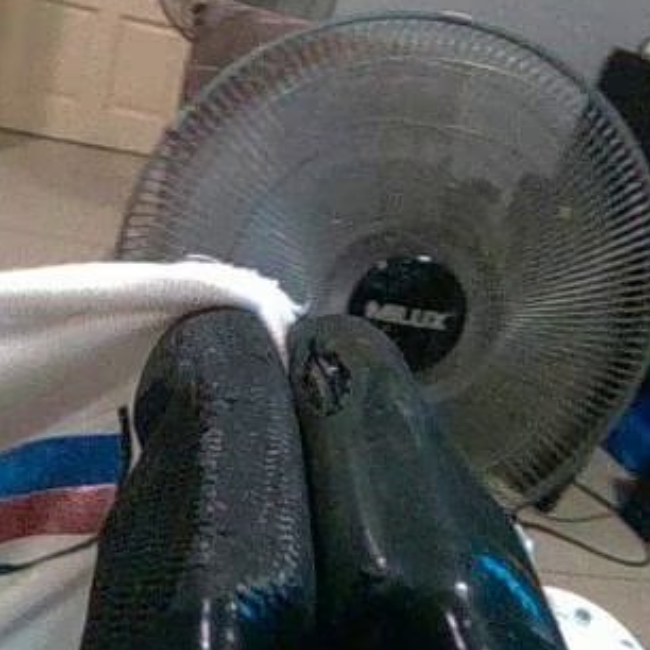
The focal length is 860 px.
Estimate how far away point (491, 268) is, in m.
0.679
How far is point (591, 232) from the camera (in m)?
0.669
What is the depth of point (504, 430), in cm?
71.0
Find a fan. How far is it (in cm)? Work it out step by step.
Pixel: (419, 173)
Edges: (215, 78), (648, 359)
Apparent size = √((648 - 215)² + (359 - 78)²) = 516 px
Actual size ≈ 41.7 cm
Depth = focal length × actual size / apparent size = 860 × 41.7 / 516 = 69.5 cm
